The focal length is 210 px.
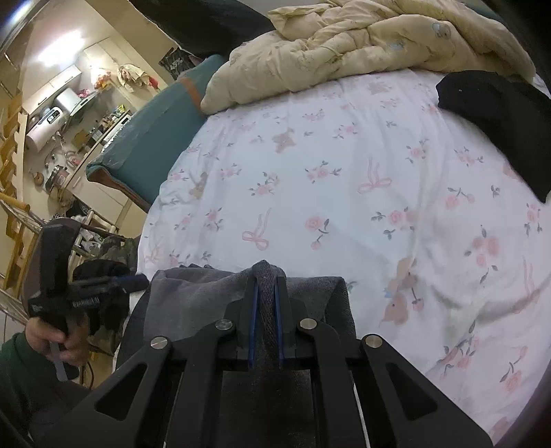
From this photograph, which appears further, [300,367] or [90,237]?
[90,237]

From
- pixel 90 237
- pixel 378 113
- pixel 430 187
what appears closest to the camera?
pixel 430 187

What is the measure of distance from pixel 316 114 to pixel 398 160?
218 millimetres

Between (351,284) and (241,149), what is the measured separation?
352 mm

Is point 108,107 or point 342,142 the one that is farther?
point 108,107

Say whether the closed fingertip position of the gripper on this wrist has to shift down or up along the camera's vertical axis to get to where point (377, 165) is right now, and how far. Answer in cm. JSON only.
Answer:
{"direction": "up", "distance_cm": 12.1}

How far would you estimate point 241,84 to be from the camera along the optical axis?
0.53m

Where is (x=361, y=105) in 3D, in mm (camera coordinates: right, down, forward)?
(186, -238, 333)

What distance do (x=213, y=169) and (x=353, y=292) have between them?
364 millimetres

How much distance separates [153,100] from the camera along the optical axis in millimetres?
490

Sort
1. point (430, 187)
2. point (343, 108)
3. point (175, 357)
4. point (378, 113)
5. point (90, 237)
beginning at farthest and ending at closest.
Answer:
point (90, 237), point (343, 108), point (378, 113), point (430, 187), point (175, 357)

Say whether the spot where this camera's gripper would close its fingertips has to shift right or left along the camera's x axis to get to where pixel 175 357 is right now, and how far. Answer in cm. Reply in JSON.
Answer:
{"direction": "left", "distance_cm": 3.3}

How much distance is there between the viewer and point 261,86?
0.51 m

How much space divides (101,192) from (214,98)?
2.12 m

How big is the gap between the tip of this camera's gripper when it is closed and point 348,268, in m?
0.12

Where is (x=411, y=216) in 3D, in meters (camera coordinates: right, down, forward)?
(0.163, -0.013, 0.198)

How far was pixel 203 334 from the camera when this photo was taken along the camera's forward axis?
6.9 cm

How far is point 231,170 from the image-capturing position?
403 mm

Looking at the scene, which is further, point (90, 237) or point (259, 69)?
point (90, 237)

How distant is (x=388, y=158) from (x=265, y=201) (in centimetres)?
19.5

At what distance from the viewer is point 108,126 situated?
1.94 m

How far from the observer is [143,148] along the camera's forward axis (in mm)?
448

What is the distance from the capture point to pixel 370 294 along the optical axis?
18.6 centimetres

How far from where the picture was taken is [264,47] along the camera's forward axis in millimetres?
468

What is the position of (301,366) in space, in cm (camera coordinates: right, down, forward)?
(1.3, 4.9, 6.3)

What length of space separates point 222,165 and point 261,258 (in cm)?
24.1

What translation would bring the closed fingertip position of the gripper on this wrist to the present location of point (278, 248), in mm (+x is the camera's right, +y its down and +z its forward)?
(15, -10, 141)
